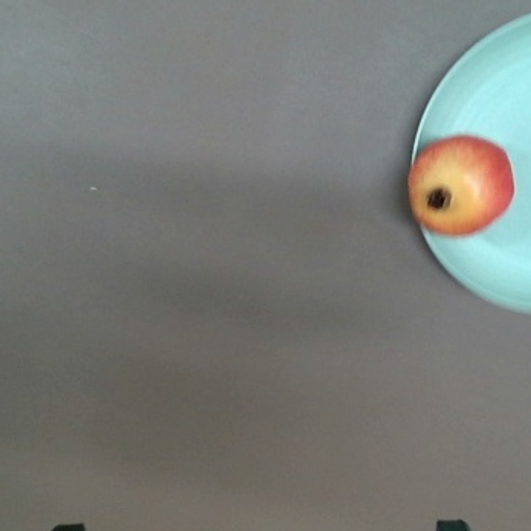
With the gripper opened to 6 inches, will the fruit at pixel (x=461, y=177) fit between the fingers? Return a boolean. true
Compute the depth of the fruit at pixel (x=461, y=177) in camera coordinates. 16.6 inches
